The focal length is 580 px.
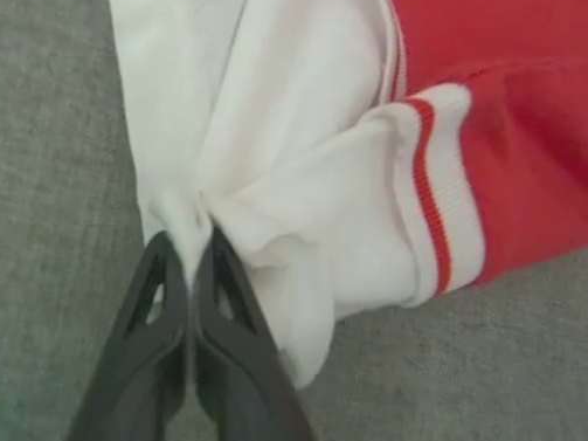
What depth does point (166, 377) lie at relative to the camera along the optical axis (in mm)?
75

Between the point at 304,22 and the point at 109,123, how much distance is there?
2.13 inches

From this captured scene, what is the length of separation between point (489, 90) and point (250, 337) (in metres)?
0.116

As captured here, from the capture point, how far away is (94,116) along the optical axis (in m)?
0.110

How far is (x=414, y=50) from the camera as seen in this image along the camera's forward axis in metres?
0.162

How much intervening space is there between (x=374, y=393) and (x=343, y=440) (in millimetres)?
13

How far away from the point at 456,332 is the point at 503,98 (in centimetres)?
6.6

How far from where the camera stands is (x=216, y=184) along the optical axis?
0.115m

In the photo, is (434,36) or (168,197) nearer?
(168,197)

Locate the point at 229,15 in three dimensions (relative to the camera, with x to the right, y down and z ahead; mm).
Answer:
(-14, -46, 125)

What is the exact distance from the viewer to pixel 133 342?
76mm

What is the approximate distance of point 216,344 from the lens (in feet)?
0.252

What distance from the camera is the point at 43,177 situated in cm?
10.3

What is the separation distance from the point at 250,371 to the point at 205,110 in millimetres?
62

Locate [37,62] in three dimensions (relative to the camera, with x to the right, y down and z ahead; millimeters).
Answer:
(-50, -30, 105)

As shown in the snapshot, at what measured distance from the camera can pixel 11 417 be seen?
98mm

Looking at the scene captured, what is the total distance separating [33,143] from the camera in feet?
0.337

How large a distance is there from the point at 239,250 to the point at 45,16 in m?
0.061

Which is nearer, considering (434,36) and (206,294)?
(206,294)

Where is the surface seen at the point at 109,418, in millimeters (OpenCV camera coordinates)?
(-21, 22, 65)
